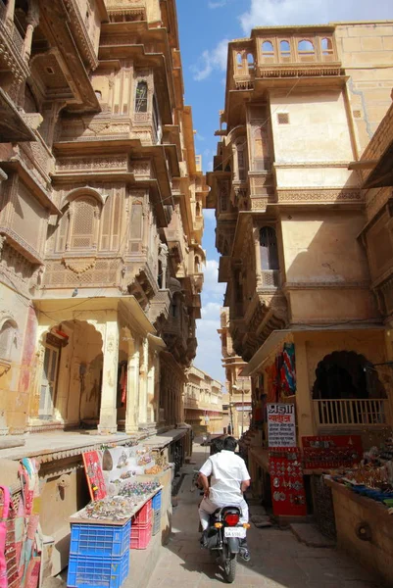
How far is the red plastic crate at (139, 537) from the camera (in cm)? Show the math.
Opposite edges: (140, 524), (140, 550)
Physical size ≈ 35.3 cm
Size in pixels = 550 − 524 = 26 px
Focal length ≈ 390 px
Depth = focal length × physical size / size in pixels = 390 × 35.3 / 26 = 529.5 cm
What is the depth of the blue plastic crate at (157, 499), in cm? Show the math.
Opposite edges: (157, 492), (157, 510)
Physical size ≈ 30.1 cm
Size in pixels = 510 − 492 = 18 px
Depth = focal length × physical size / size in pixels = 390 × 30.1 / 18 = 652.2 cm
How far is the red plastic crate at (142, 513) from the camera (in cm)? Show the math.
Opposite edges: (151, 498), (151, 522)
Physical size ≈ 33.4 cm
Size in pixels = 522 − 498 = 24 px
Depth = focal length × physical size / size in pixels = 390 × 33.4 / 24 = 542.8 cm
